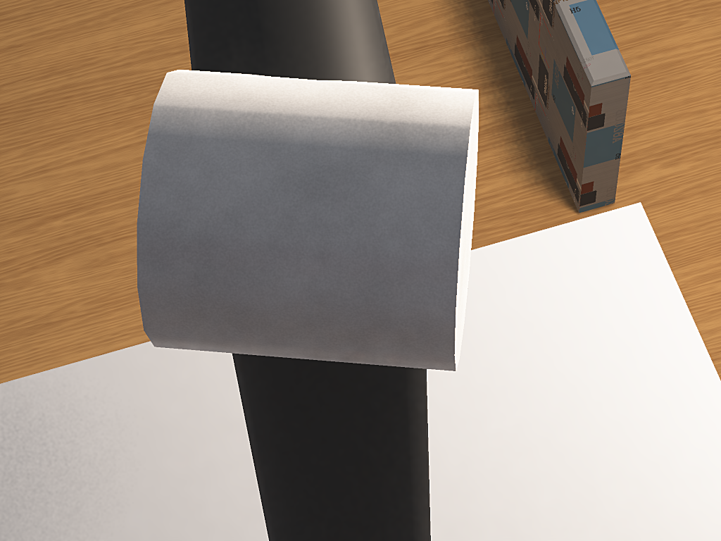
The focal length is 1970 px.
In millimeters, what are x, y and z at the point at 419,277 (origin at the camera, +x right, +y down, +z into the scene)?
(18, 2, 606)

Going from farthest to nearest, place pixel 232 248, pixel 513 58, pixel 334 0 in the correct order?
pixel 513 58, pixel 334 0, pixel 232 248

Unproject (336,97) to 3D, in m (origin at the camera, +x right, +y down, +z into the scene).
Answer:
(-0.008, -0.055, 0.627)

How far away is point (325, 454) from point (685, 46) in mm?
1920

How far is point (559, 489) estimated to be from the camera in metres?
1.241

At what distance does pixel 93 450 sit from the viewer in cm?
126.8

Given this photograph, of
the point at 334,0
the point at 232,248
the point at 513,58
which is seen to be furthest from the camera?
the point at 513,58

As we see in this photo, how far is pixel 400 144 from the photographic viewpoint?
0.610 m

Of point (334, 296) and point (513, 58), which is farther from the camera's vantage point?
point (513, 58)

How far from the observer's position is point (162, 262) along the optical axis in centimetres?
61.4

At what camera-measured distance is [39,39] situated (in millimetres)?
2608

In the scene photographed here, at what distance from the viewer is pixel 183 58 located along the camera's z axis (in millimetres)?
2582

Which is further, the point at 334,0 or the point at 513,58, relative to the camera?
the point at 513,58

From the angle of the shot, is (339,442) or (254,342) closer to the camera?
(254,342)

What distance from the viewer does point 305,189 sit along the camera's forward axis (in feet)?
1.990

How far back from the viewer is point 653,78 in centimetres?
253.4

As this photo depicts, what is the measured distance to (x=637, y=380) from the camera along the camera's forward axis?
1.277 metres

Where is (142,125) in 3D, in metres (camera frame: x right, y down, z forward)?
(-0.280, -0.187, 2.531)

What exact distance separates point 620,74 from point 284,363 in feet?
5.211

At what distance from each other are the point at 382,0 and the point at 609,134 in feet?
1.502

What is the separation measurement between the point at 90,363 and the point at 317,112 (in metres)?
0.710

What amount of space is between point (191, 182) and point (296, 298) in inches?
1.90
